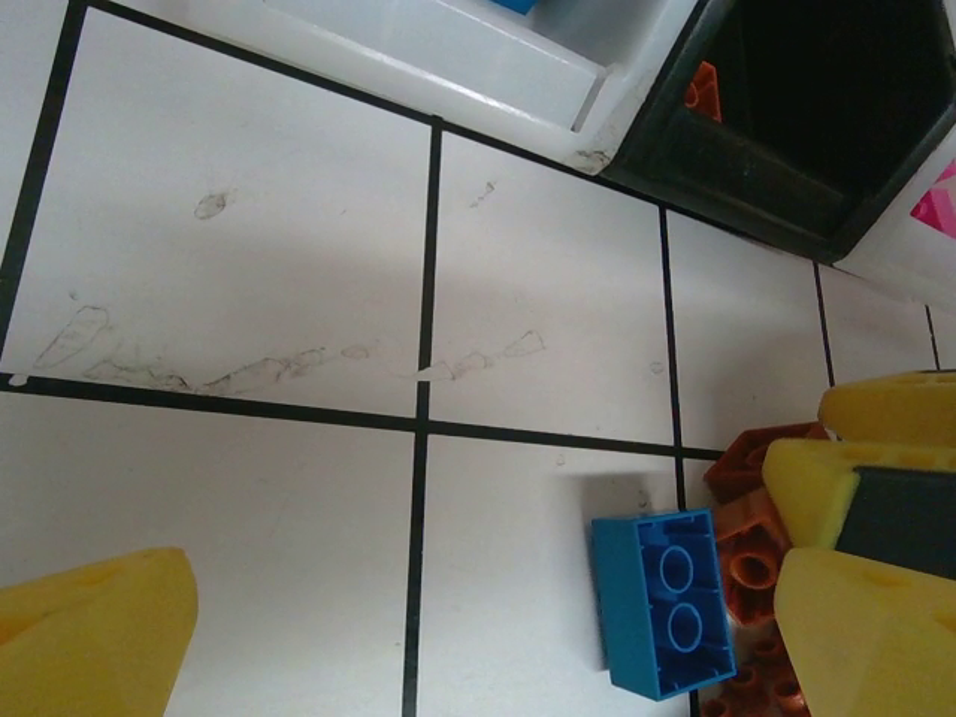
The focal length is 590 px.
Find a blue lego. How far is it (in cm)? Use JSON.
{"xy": [665, 628], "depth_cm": 16.5}
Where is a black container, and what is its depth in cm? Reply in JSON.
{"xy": [838, 88], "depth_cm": 24.0}
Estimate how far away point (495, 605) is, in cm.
16.6
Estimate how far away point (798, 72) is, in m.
0.259
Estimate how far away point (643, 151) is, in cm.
18.3
